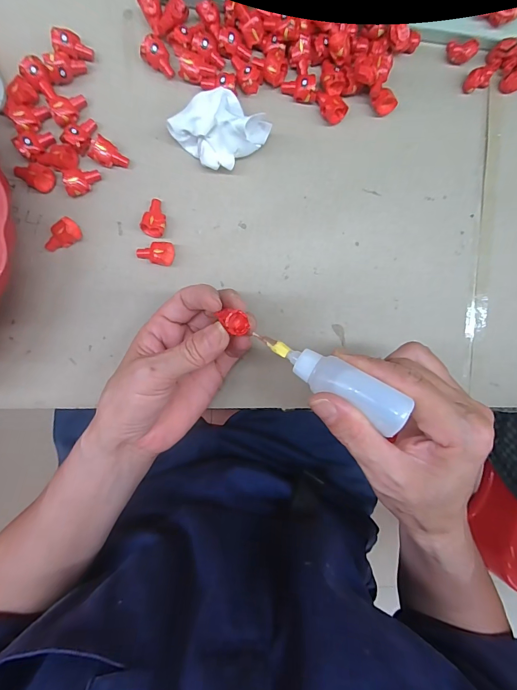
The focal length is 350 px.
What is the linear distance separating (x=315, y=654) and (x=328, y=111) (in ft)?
1.13

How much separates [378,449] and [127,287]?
206mm

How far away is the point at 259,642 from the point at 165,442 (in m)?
0.12

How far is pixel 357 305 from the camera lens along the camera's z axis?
0.28 metres

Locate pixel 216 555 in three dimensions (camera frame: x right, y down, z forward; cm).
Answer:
(-3.0, 15.1, 25.5)

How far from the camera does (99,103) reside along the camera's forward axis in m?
0.26

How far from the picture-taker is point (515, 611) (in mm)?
1338

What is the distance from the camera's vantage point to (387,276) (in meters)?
0.28

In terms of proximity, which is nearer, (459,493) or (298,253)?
(459,493)

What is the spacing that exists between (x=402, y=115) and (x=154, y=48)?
0.620 feet

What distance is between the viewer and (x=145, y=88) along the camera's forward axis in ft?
0.86

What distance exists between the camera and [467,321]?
29.2 centimetres

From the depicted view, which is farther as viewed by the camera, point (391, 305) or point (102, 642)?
point (391, 305)

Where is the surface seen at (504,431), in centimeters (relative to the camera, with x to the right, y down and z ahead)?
(43.1, 15.2, 62.2)

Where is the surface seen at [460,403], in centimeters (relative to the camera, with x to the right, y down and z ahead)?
(10.5, 3.0, 18.3)

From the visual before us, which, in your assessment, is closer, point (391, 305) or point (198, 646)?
point (198, 646)

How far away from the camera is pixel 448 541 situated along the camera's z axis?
0.21m

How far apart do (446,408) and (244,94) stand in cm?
25.6

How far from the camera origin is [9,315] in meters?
0.26

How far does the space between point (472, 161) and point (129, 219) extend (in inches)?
10.79

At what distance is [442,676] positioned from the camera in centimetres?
20.7
